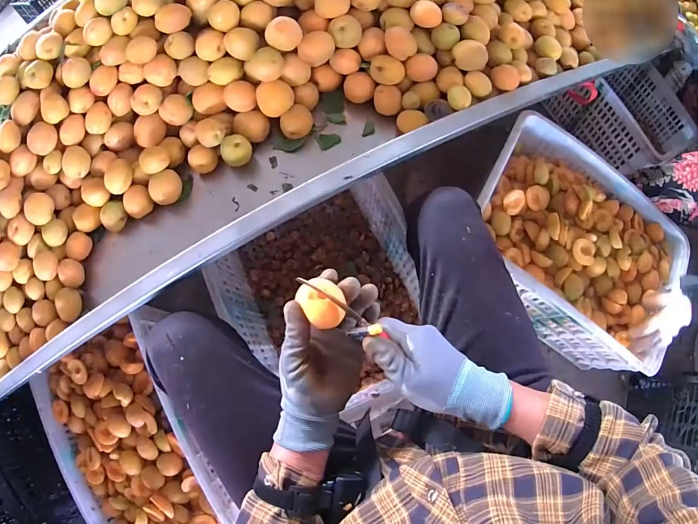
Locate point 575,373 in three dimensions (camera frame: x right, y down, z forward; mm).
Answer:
(639, 301, 859)

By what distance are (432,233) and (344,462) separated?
29.6 cm

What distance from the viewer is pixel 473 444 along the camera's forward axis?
0.36 metres

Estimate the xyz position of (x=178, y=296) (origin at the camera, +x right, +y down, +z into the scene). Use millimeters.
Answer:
(-474, 93, 951)

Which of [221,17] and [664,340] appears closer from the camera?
[221,17]

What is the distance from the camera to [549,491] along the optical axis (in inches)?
8.53

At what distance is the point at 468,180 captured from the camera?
92.9 cm

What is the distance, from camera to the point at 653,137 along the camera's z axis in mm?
861

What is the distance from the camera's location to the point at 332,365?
361 millimetres

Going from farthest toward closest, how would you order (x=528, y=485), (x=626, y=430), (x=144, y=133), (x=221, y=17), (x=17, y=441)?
1. (x=17, y=441)
2. (x=144, y=133)
3. (x=221, y=17)
4. (x=626, y=430)
5. (x=528, y=485)

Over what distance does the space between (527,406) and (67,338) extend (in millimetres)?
563

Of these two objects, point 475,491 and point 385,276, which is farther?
point 385,276

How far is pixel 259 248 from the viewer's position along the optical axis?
902 millimetres

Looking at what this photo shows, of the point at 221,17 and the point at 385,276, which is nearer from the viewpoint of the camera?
the point at 221,17

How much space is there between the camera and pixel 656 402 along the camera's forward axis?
2.322 ft

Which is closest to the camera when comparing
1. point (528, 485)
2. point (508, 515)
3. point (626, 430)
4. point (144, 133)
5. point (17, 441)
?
point (508, 515)

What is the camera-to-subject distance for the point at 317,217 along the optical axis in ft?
3.00

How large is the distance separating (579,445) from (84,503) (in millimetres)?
891

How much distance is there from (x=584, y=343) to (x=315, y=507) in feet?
2.25

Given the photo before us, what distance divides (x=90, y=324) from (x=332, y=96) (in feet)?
1.58

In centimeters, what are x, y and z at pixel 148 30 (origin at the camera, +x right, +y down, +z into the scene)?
(-28.2, -34.1, 39.7)

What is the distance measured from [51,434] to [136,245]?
51.5 centimetres

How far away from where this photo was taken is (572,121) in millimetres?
924
